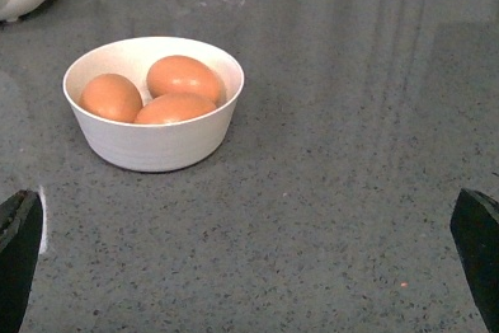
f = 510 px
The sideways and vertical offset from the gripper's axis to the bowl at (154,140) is 3.3 centimeters to the left and 10.2 centimeters down.
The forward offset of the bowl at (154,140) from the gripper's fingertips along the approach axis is 16.4 centimeters.
